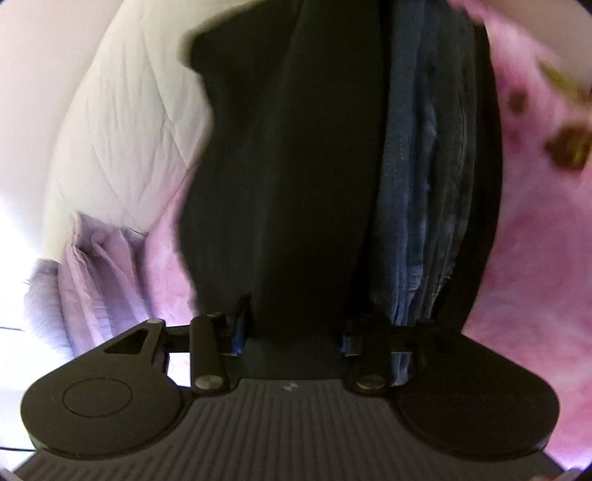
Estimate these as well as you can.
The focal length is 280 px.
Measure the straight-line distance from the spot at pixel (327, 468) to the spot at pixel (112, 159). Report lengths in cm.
About 51 centimetres.
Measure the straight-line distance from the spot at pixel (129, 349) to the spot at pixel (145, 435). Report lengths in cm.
About 4 centimetres.
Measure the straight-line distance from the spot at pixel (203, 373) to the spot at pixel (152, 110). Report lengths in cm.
About 40 centimetres.
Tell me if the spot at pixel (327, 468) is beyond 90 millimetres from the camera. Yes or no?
No.
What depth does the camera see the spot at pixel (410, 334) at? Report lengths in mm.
About 82 millimetres.
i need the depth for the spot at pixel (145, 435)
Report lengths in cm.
About 4 centimetres.
